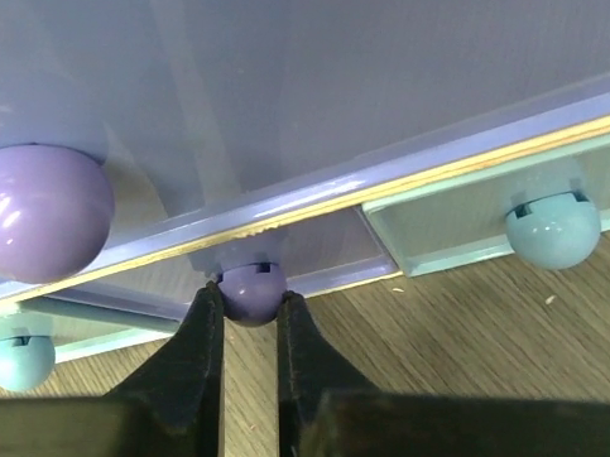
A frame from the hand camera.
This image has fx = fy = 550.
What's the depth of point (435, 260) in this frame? 6.3 in
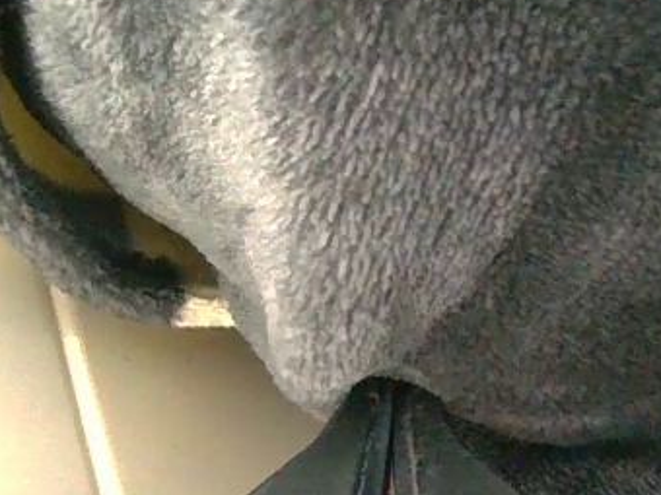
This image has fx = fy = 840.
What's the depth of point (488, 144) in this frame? 3.3 in
